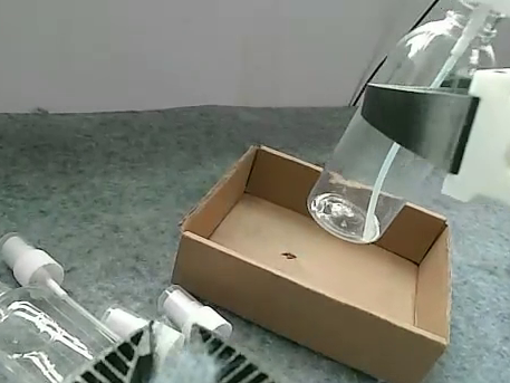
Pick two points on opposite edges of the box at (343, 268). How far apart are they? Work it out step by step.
Actual size ≈ 15.7 cm
Endpoints: (200, 203), (450, 316)
Size in the image = √((450 - 200)² + (316 - 203)²) = 274 px
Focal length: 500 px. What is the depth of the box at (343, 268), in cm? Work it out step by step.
Distance from the camera = focal length × actual size / size in the image = 500 × 15.7 / 274 = 28.6 cm
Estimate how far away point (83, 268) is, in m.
0.306
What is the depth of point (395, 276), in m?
0.367
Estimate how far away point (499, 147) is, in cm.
14.9
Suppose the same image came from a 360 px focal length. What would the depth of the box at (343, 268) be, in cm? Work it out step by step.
Distance from the camera = focal length × actual size / size in the image = 360 × 15.7 / 274 = 20.6 cm
